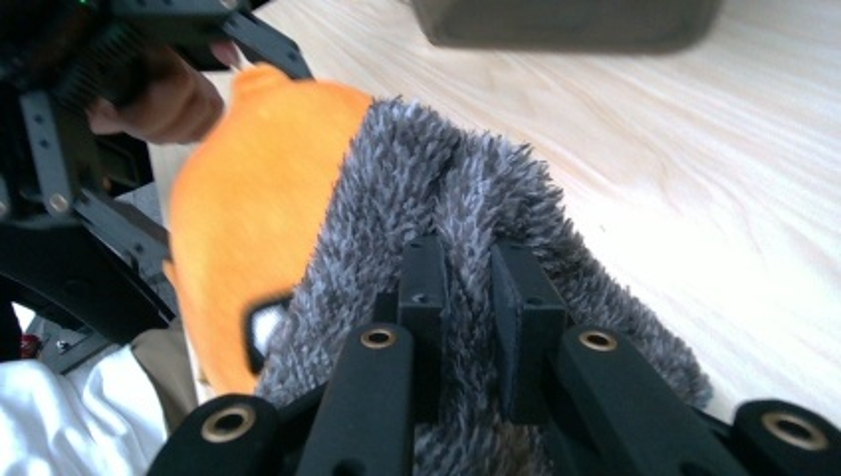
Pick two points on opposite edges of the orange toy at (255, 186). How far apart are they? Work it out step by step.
Actual span ≈ 9.2 cm
Edge pixels: (193, 345), (296, 83)
Span in the image = √((296 − 193)² + (345 − 83)²) = 282 px
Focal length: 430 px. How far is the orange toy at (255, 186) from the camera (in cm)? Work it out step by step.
Depth = focal length × actual span ÷ span in the image = 430 × 9.2 ÷ 282 = 14.0 cm
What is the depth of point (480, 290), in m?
0.088
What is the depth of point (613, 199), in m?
0.206
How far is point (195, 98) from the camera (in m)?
0.219
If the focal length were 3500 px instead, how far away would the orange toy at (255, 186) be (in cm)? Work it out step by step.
Depth = focal length × actual span ÷ span in the image = 3500 × 9.2 ÷ 282 = 114.2 cm
